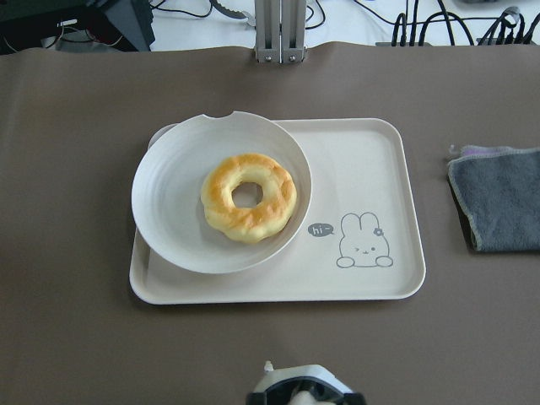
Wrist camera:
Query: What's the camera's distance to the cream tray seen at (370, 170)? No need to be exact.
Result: 47 cm.
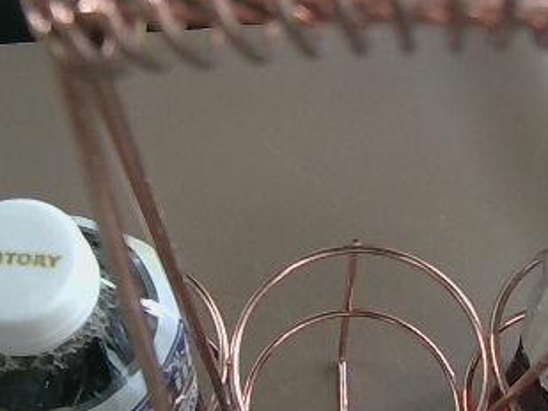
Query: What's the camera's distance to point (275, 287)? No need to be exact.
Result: 41 cm.
